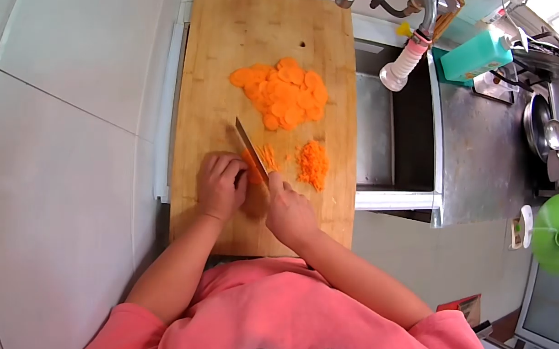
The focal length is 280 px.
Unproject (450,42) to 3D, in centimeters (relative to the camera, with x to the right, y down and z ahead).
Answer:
(52.2, -37.7, 65.5)

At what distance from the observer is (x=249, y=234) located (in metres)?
0.52

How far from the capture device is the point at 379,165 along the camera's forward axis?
80.5 cm

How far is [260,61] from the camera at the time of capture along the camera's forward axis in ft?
1.77

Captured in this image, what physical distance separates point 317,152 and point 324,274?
24.6 centimetres

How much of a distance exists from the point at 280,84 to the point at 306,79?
0.07m

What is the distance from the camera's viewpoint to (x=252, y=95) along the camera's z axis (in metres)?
0.52

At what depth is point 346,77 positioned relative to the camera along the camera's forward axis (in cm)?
56.3

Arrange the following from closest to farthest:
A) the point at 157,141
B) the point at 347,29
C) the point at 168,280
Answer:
the point at 168,280 → the point at 157,141 → the point at 347,29

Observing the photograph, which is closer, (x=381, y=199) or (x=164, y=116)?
(x=164, y=116)

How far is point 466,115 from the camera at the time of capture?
651 mm

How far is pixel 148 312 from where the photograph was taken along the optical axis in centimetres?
28.2

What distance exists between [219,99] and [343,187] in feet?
0.99

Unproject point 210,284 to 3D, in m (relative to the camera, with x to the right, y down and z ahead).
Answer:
(-0.107, 0.179, 0.419)

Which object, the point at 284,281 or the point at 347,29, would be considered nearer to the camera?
the point at 284,281

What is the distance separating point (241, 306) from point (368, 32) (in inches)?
26.22

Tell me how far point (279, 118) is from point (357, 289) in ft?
1.07

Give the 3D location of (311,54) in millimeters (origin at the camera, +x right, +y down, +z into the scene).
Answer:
(70, -249, 547)

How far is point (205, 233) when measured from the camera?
43.0 centimetres

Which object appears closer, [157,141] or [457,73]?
[157,141]

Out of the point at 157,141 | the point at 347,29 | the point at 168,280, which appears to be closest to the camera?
the point at 168,280

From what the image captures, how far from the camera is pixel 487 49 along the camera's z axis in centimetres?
46.4

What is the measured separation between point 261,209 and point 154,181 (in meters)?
0.21
